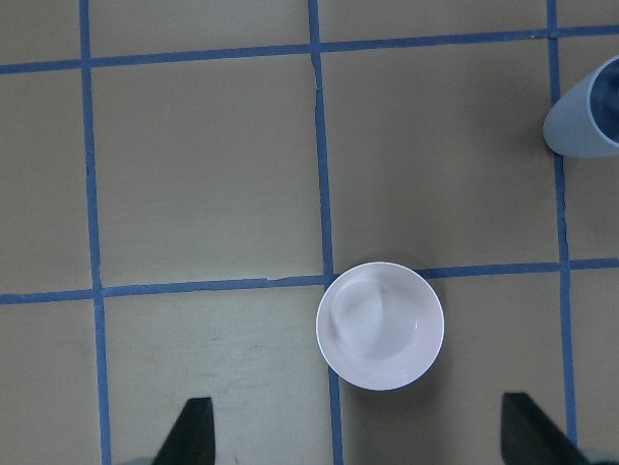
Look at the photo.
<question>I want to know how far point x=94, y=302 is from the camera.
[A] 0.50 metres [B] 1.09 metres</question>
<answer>A</answer>
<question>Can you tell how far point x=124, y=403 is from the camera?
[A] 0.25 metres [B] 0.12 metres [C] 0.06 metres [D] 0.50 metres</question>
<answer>D</answer>
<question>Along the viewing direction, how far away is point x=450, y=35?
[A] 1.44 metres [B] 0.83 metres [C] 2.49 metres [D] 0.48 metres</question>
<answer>D</answer>
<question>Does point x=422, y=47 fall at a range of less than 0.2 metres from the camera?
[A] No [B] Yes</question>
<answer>A</answer>
